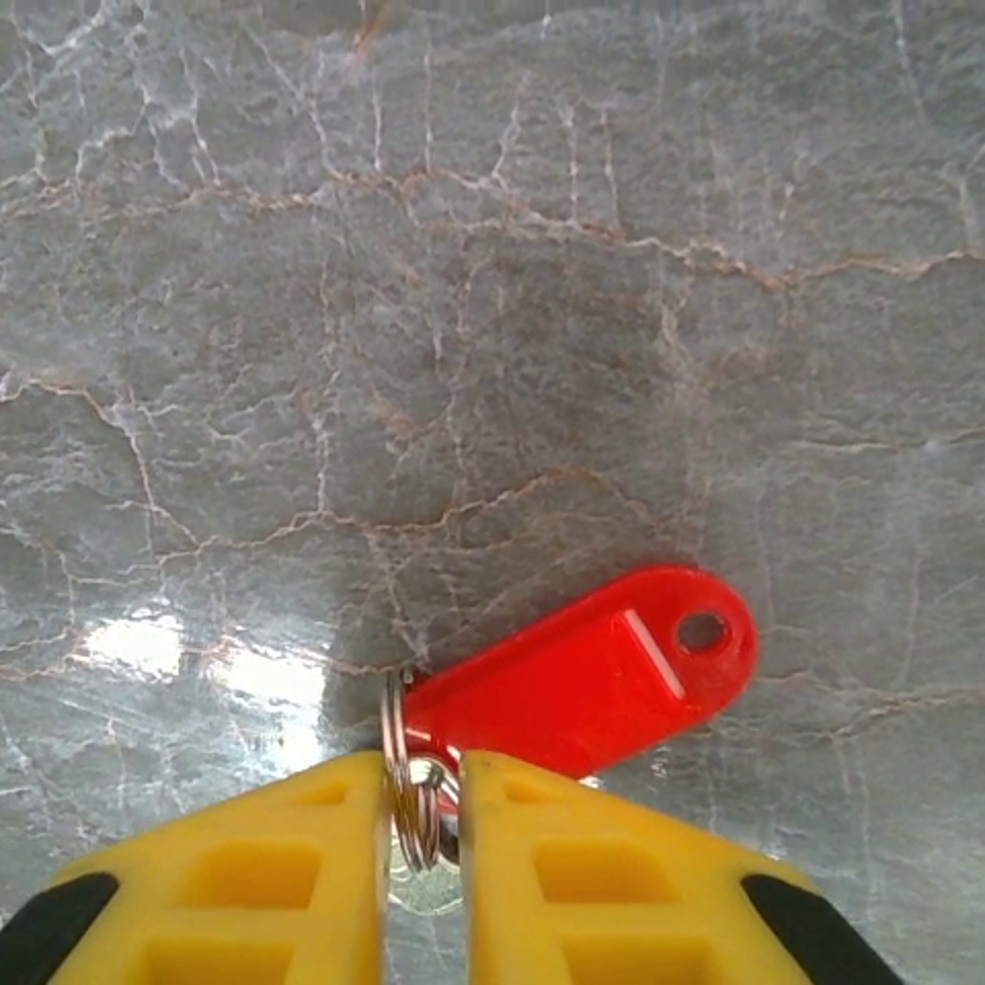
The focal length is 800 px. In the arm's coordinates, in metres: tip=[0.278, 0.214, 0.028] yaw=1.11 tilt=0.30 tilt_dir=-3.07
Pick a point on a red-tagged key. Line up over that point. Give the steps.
Red-tagged key: at (592, 667)
Going straight down, the gripper lands at: (441, 740)
Gap right in the image ≈ 0.018 m
Gap up in the image ≈ 0.011 m
Image right, in the arm's axes = (cos(yaw), sin(yaw)) = (cos(1.11), sin(1.11)) = (0.445, 0.896)
Image up, in the arm's axes = (-sin(yaw), cos(yaw)) = (-0.896, 0.445)
Move = gap right · image right + gap up · image up = 0.018 · (0.445, 0.896) + 0.011 · (-0.896, 0.445) = (-0.002, 0.021) m
New position = tip + move = (0.278, 0.214) + (-0.002, 0.021) = (0.276, 0.235) m
Distance to move = √((-0.002)² + 0.021²) = 0.021 m
Lined up before the move (within 0.02 m)? 0.021 ≥ 0.02, so no
